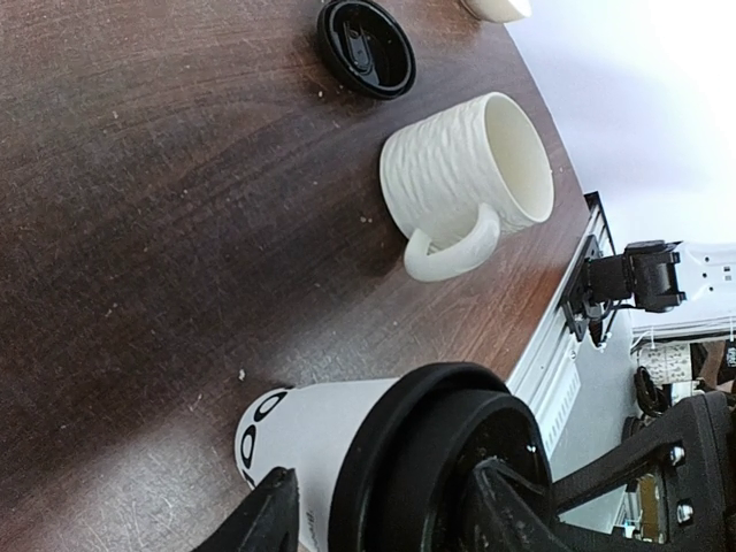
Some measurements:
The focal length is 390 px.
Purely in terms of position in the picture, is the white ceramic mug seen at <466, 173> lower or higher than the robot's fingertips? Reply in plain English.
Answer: The white ceramic mug seen at <466, 173> is higher in the picture.
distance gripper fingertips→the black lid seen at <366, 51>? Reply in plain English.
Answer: 287 millimetres, roughly.
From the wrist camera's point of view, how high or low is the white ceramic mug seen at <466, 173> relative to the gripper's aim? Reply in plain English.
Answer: Just 60 millimetres up.
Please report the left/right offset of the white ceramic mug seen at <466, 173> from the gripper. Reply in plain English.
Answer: Should be 46 millimetres right.
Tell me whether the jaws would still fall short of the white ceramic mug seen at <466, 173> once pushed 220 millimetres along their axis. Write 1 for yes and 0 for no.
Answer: 0
